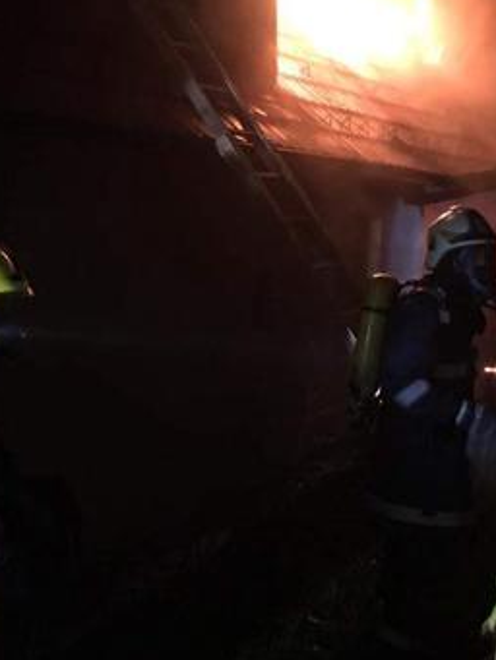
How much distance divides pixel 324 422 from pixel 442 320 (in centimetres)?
481

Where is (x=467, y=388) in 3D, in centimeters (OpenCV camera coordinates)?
(113, 30, 482)

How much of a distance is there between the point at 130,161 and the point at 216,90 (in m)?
0.78

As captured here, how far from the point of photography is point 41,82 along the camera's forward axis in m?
5.36

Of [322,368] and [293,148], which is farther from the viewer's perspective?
[322,368]

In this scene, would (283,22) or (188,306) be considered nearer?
(188,306)

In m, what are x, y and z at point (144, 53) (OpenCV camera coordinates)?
(-0.70, -1.87, 6.38)

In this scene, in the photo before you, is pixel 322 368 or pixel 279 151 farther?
pixel 322 368

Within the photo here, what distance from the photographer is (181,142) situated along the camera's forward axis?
19.8 feet

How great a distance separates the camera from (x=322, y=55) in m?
9.68

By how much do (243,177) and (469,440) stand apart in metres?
3.44

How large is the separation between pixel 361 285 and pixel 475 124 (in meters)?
5.11

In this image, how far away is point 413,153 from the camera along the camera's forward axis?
8615mm

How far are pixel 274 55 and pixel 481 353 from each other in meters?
4.20

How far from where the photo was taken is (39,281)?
19.4 ft

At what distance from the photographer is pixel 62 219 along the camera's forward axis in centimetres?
601

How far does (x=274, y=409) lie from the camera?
8.30 meters

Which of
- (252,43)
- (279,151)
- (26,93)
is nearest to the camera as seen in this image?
(26,93)

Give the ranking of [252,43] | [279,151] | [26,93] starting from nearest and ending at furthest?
1. [26,93]
2. [279,151]
3. [252,43]

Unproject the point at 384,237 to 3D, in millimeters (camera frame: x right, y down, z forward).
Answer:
(1353, -922, 9251)

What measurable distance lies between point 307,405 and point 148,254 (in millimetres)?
2704

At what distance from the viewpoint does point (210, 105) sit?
6.24m

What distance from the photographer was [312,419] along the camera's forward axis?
891cm
